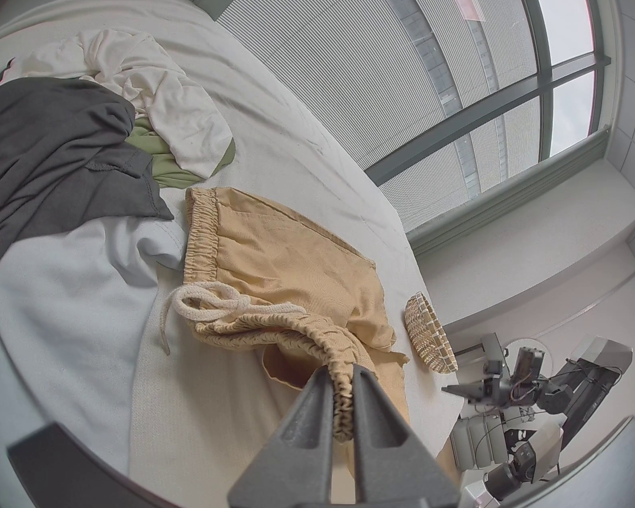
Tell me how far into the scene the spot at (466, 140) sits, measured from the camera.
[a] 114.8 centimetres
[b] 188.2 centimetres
[a] 114.8 centimetres
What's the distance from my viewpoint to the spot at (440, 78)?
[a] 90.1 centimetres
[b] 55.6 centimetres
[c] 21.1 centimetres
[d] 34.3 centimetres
[a] 90.1 centimetres
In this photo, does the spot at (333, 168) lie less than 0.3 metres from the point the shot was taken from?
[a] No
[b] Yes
[a] No
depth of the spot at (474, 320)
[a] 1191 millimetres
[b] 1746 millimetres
[b] 1746 millimetres
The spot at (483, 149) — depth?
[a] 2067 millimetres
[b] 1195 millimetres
[b] 1195 millimetres
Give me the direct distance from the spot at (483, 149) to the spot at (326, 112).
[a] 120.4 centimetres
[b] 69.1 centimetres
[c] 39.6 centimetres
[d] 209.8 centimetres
[a] 120.4 centimetres
